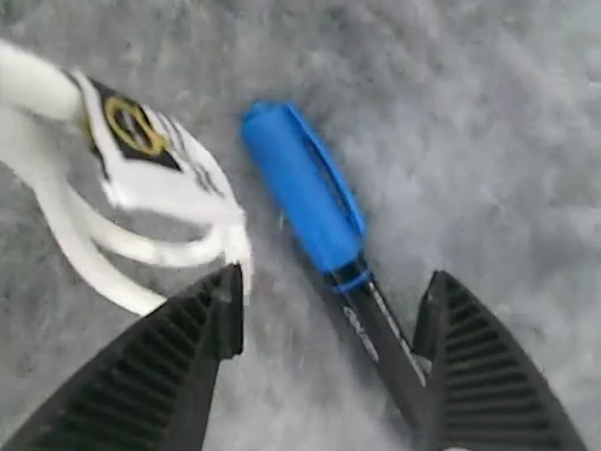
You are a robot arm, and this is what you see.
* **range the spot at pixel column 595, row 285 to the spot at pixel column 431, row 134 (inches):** 2.3
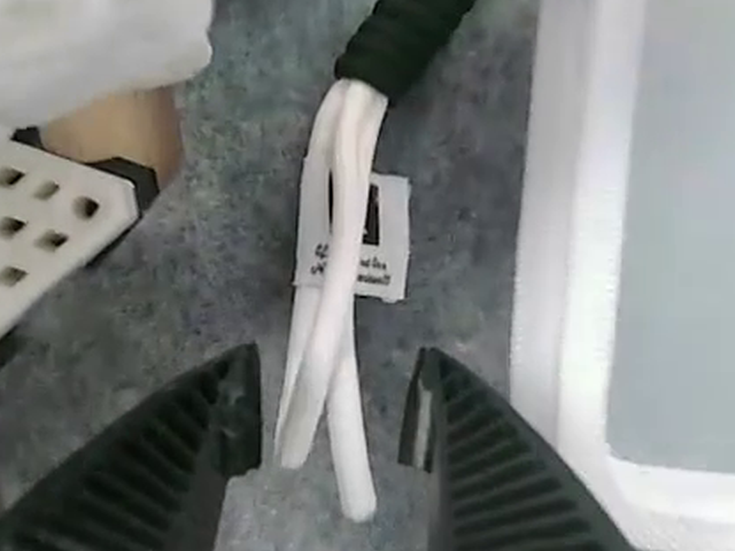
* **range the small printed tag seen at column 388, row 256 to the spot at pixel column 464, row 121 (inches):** 1.5
